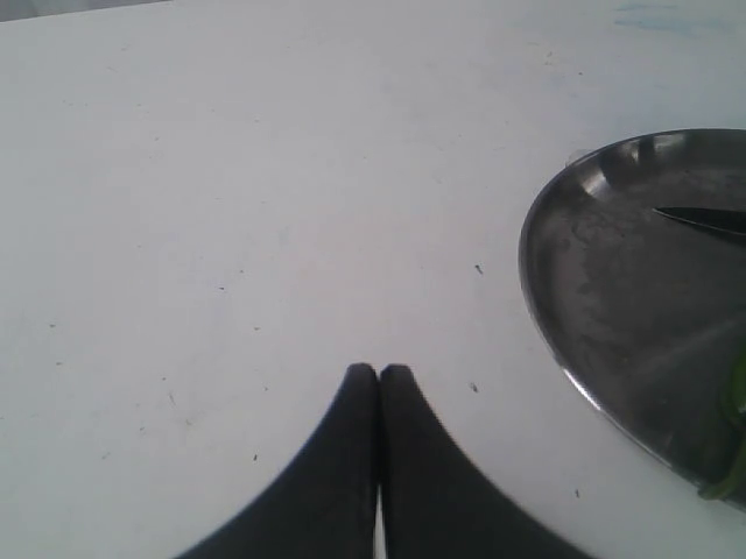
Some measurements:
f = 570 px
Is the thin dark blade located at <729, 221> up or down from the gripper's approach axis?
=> It's down in the gripper's frame.
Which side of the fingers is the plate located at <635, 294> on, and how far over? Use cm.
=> Estimate: 13.0 cm right.
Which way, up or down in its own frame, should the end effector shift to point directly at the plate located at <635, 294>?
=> Move the gripper down.
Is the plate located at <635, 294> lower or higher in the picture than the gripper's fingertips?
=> In the picture, the plate located at <635, 294> appears higher than the gripper's fingertips.
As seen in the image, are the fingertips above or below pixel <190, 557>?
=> In the image, the fingertips are above pixel <190, 557>.
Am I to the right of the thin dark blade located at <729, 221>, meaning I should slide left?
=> No
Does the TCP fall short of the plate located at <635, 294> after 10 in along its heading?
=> No
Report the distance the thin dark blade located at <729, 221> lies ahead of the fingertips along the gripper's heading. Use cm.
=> Still 20.6 cm.
